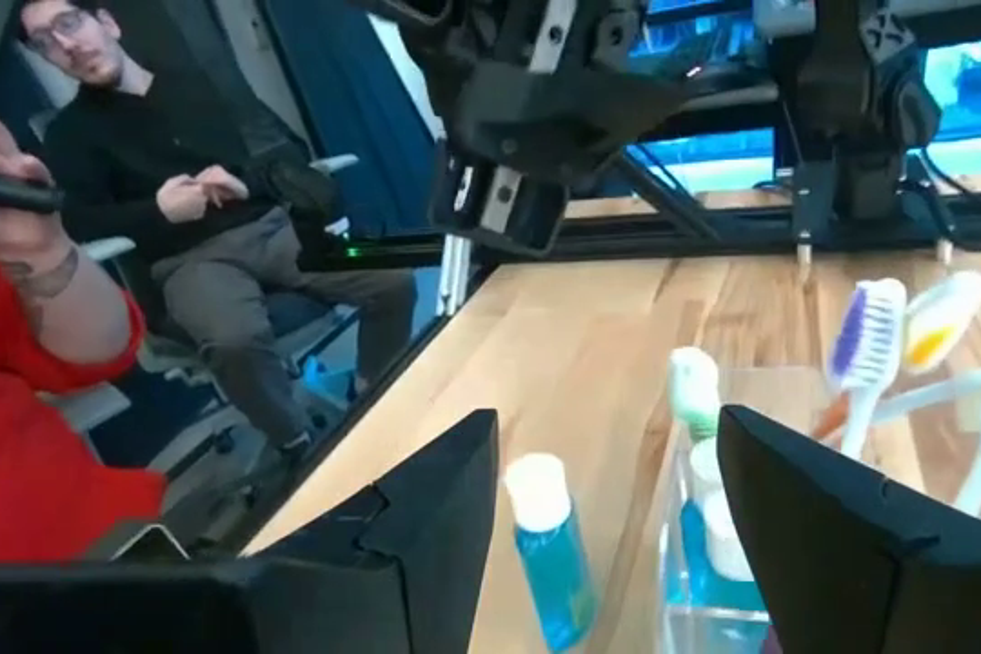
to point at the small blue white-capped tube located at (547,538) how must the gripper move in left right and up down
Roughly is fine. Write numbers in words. Two centimetres to the left / ten centimetres down
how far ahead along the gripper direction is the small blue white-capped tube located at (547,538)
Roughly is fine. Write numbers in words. Eight centimetres
